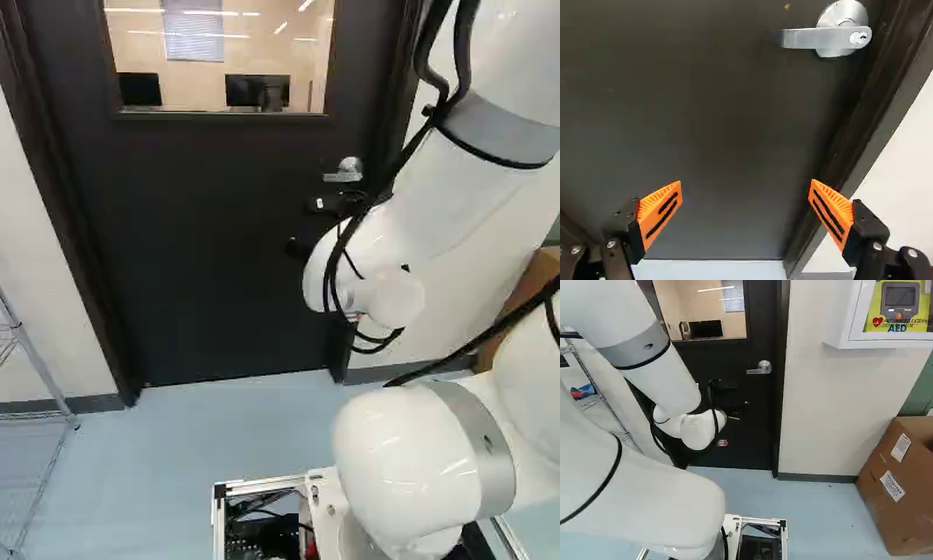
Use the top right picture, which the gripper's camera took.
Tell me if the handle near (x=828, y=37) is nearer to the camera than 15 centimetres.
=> No
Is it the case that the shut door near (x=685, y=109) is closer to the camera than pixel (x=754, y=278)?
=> Yes
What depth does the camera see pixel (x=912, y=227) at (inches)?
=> Somewhere near 22.1 inches.
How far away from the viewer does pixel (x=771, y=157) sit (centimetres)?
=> About 46.3 centimetres from the camera.
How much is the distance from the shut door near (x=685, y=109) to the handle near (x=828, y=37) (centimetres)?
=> Somewhere around 29.5 centimetres.
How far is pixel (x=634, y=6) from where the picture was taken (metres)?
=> I'd estimate 0.277 metres.
